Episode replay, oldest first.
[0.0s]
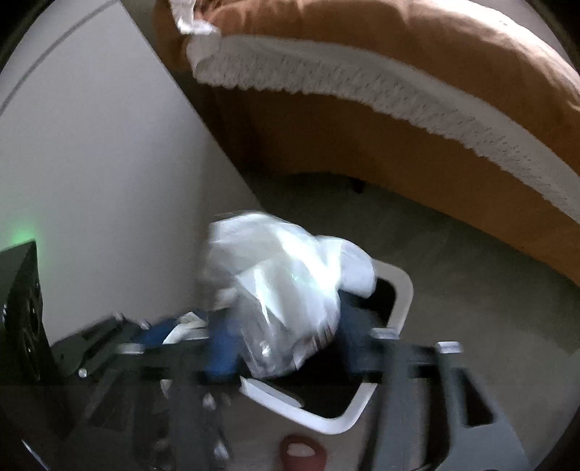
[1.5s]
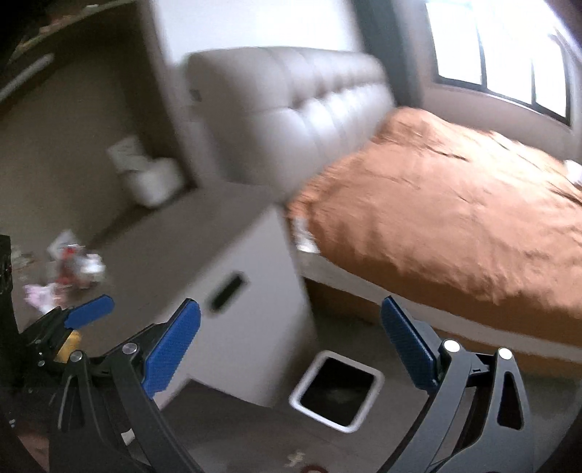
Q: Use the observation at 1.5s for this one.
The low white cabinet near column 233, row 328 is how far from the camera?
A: 38.3 cm
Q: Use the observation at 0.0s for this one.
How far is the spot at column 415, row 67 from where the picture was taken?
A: 15.7 cm
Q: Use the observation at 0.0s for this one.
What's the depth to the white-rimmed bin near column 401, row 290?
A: 22.1 cm
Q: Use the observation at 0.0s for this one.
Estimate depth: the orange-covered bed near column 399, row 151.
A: 29.8 cm
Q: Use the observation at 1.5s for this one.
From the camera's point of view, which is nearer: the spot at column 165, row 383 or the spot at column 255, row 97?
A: the spot at column 165, row 383
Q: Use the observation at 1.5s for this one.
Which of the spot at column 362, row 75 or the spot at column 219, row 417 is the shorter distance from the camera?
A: the spot at column 219, row 417
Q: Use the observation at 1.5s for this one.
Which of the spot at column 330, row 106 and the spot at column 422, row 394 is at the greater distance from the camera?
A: the spot at column 330, row 106
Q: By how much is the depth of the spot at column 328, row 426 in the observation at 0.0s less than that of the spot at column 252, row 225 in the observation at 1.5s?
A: 16.5 cm
